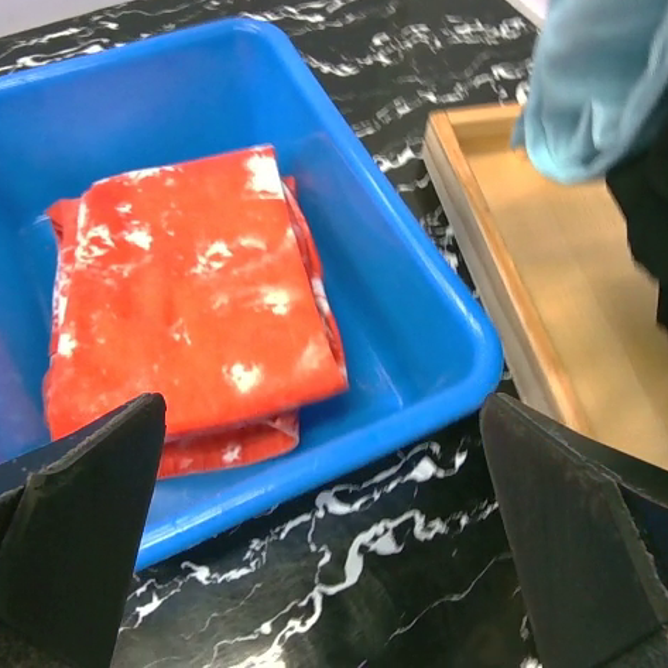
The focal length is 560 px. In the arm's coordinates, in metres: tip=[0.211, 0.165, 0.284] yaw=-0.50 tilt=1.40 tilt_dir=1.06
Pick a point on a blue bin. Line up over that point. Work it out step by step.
Blue bin: at (2, 146)
Where the gripper would land: (312, 561)
Gap right in the image ≈ -0.260 m
Gap up in the image ≈ 0.307 m
Image right, in the arm's axes = (cos(yaw), sin(yaw)) = (cos(-0.50), sin(-0.50)) = (0.878, -0.479)
Image up, in the arm's axes = (-sin(yaw), cos(yaw)) = (0.479, 0.878)
Move = gap right × image right + gap up × image up = -0.260 × (0.878, -0.479) + 0.307 × (0.479, 0.878) = (-0.081, 0.394) m
New position = tip + move = (0.211, 0.165) + (-0.081, 0.394) = (0.130, 0.559) m
Distance to move = √((-0.081)² + 0.394²) = 0.402 m
Already lined up (within 0.02 m)? 0.402 ≥ 0.02, so no
